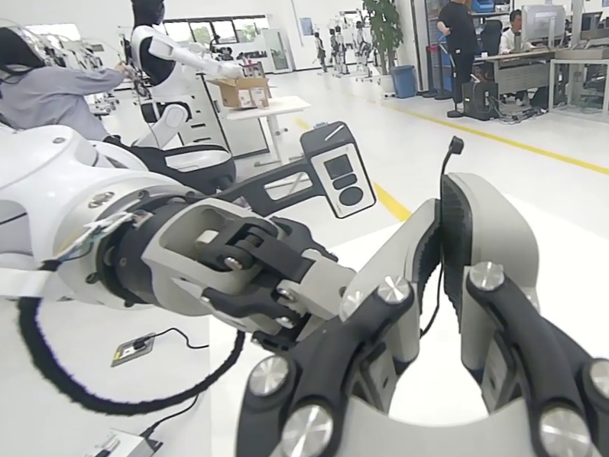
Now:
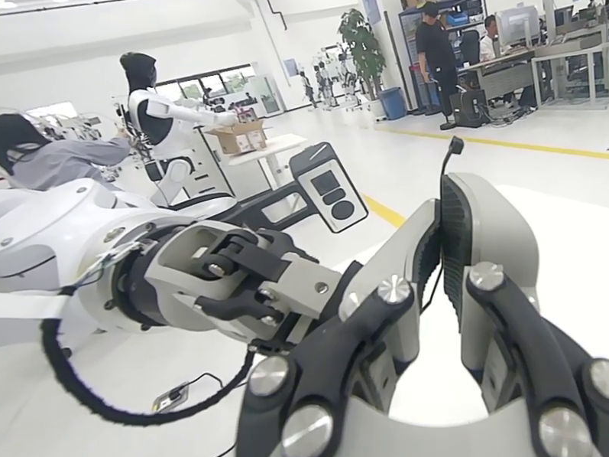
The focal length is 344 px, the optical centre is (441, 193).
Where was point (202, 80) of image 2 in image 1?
[214, 24]
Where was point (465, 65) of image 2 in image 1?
[483, 55]
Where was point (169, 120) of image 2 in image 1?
[171, 63]
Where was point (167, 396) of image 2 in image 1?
[131, 344]
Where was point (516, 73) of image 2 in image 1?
[533, 72]
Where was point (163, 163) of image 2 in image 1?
[159, 105]
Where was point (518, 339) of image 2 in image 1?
on the gripper
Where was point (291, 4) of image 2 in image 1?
out of view
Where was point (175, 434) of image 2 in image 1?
[134, 384]
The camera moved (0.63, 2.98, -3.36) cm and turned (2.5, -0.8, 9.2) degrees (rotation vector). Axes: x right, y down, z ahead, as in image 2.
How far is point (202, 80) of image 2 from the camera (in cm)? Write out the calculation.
In image 1: (214, 24)
Lens distortion: small
Corrected for the turn = (214, 24) rotated by (-2.5, 0.8, -9.2) degrees = (203, 80)
Disparity in x = 203 - 202 = 1 px, too small to triangulate
Estimated depth ≈ 575.4 cm
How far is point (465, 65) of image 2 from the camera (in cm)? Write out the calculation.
In image 1: (483, 55)
Lens distortion: small
Corrected for the turn = (483, 55) rotated by (-2.5, 0.8, -9.2) degrees = (466, 67)
Disparity in y = 67 - 65 = 2 px, too small to triangulate
Estimated depth ≈ 416.1 cm
